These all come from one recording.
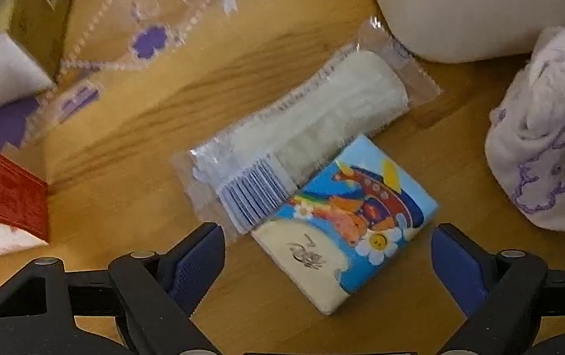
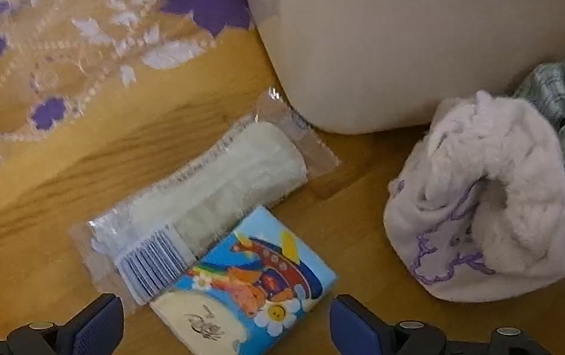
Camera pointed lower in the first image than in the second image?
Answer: yes
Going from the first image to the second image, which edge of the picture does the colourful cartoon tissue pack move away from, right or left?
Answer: right
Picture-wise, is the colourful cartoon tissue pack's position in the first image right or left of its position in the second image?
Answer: right
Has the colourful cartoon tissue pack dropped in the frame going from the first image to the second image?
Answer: yes
